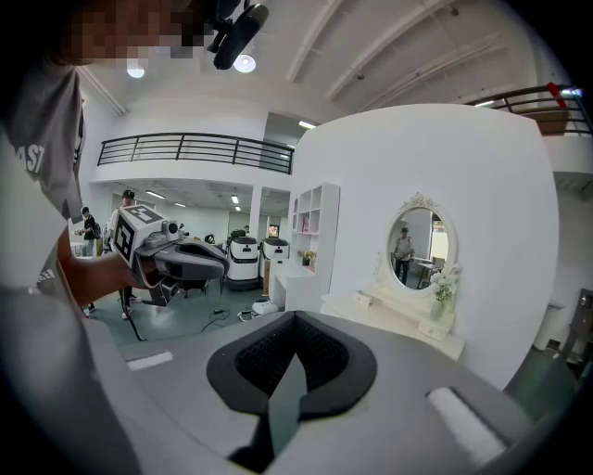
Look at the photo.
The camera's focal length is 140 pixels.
### How far is the spot at pixel column 267, row 268 from me, looking through this camera, in metres? Leave out the unit.
2.73

### The spot at pixel column 171, row 239 — depth, in metres? Leave out the unit.
0.20

### Along the viewing direction, how far away is the spot at pixel column 348, row 157, in metres? Leave out the unit.
1.58

